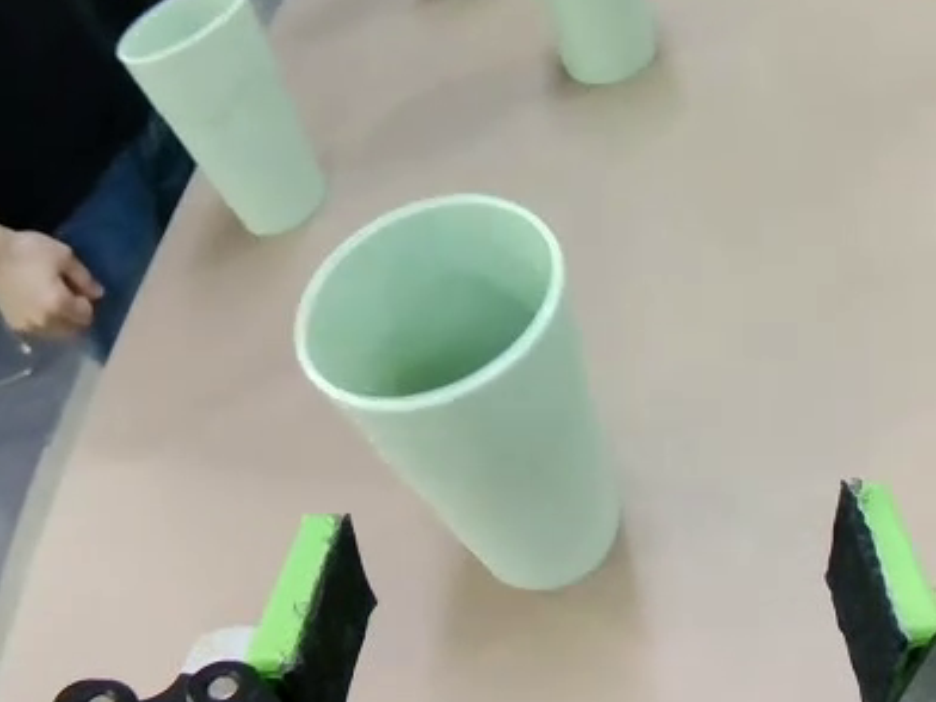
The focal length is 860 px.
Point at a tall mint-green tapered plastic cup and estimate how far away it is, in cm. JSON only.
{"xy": [438, 330], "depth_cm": 32.8}
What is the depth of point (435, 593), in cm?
36.8
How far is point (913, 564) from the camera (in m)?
0.110
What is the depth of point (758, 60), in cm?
57.5
